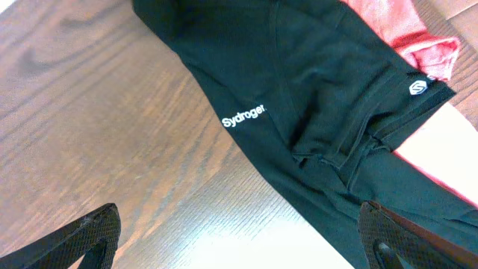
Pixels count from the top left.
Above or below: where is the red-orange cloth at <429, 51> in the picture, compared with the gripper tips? Above
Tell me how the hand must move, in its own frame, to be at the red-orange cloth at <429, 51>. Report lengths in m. 0.237 right; 0.041 up; 0.243 forward
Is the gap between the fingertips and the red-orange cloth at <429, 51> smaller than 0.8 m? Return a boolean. True
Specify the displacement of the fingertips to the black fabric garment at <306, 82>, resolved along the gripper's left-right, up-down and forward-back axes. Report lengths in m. 0.087 right; 0.003 up; 0.234 forward
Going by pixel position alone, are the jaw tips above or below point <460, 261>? Above
